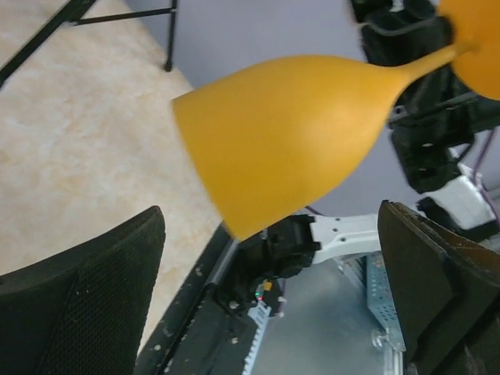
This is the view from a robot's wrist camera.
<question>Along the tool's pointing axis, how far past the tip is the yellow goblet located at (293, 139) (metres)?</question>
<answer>About 0.029 m</answer>
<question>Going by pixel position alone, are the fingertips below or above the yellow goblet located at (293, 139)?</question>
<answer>Below</answer>
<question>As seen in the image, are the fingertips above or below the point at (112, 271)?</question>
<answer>Above</answer>
